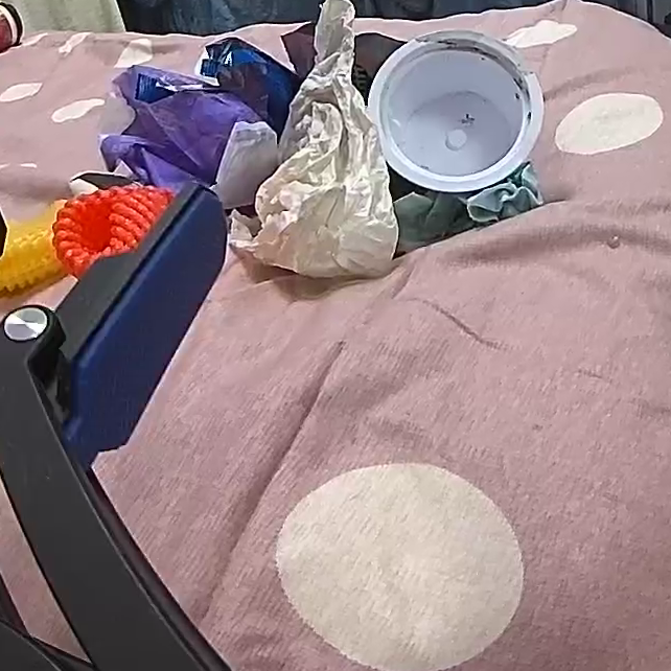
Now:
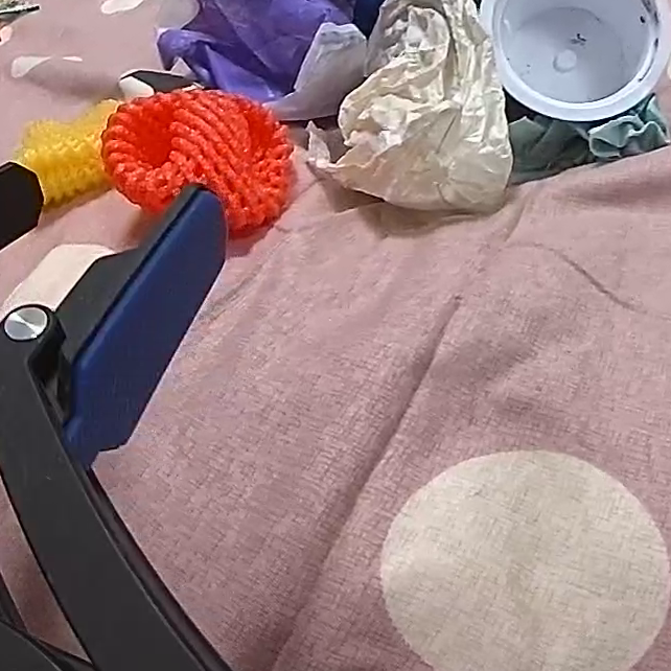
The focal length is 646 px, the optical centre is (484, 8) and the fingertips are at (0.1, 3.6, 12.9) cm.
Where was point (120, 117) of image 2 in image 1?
[67, 211]
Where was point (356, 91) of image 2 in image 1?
[269, 180]
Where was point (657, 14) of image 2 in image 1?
[528, 90]
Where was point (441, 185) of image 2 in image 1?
[334, 254]
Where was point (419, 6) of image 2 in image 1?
[320, 102]
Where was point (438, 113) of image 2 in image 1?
[324, 193]
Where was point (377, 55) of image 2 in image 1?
[290, 148]
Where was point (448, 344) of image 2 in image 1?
[332, 380]
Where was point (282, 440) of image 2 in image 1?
[199, 459]
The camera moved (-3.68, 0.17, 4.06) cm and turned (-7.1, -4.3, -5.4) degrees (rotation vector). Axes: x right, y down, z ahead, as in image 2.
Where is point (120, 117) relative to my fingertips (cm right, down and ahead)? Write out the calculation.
In image 1: (67, 211)
Lens distortion: too large to triangulate
Estimated depth ≈ 22.8 cm
Right of the camera ≈ -14.7 cm
Down from the camera ≈ 4.4 cm
From the fingertips = (right, down, depth) - fingertips = (-14.7, 4.4, 22.8) - (0.1, 3.6, 12.9) = (-14.8, 0.8, 9.9) cm
Between the fingers? no
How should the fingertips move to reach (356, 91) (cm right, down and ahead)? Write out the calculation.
In image 1: (269, 180)
Lens distortion: too large to triangulate
Estimated depth ≈ 30.0 cm
Right of the camera ≈ -6.1 cm
Down from the camera ≈ 3.9 cm
From the fingertips = (right, down, depth) - fingertips = (-6.1, 3.9, 30.0) - (0.1, 3.6, 12.9) = (-6.2, 0.3, 17.1) cm
Between the fingers? no
